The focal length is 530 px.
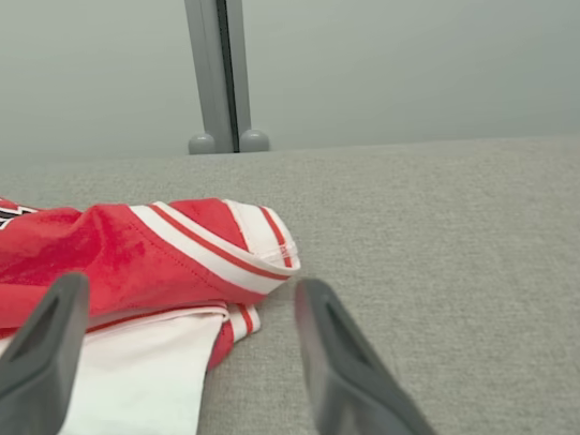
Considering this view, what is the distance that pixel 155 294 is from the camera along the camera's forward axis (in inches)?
8.76

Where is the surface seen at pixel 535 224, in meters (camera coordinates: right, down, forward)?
(0.134, 0.005, 0.316)

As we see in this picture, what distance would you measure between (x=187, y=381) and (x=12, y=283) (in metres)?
0.100

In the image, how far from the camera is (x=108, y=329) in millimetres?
219

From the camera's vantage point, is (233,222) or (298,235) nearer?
(233,222)

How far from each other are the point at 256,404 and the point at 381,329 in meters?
0.069

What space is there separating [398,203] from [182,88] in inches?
16.29

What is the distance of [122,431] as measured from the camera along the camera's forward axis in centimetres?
17.9

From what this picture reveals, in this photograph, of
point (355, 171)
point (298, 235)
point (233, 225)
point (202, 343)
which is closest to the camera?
point (202, 343)

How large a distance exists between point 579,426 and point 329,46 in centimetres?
51.3

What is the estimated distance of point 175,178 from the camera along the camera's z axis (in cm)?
38.7

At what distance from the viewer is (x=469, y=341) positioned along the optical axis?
0.797ft

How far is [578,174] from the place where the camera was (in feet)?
1.197

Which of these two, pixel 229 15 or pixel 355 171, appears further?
pixel 229 15

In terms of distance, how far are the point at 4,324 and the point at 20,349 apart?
0.491 ft

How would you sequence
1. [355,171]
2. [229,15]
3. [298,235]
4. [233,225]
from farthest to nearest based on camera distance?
[229,15]
[355,171]
[298,235]
[233,225]

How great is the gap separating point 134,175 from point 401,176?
19.5 cm

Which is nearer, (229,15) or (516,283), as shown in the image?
(516,283)

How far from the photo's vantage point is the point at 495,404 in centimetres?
21.6

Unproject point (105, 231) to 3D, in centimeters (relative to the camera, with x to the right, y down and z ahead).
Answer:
(-8.8, 0.6, 24.1)

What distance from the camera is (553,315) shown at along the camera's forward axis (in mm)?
256

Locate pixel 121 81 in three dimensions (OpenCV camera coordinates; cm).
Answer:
(-21.5, -17.5, 66.0)

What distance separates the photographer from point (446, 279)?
277 mm
